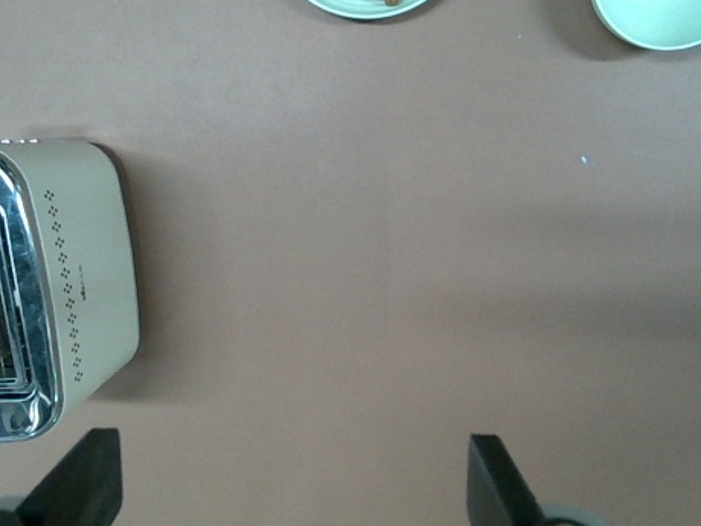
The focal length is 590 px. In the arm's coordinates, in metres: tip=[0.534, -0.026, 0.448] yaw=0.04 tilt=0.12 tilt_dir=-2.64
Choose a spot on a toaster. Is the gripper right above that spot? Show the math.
Toaster: at (20, 220)
Where the gripper would land: (370, 240)
Error right in the picture ≈ -0.263 m
Error up in the picture ≈ 0.043 m
Picture right, in the arm's axes = (cos(yaw), sin(yaw)) = (cos(0.04), sin(0.04)) = (0.999, 0.040)
Picture up, in the arm's axes = (-sin(yaw), cos(yaw)) = (-0.040, 0.999)
Move = error right × picture right + error up × picture up = -0.263 × (0.999, 0.040) + 0.043 × (-0.040, 0.999) = (-0.264, 0.032) m
New position = tip + move = (0.534, -0.026) + (-0.264, 0.032) = (0.270, 0.006) m
Distance to move = √((-0.264)² + 0.032²) = 0.266 m
Lined up (within 0.02 m)? 0.266 ≥ 0.02, so no
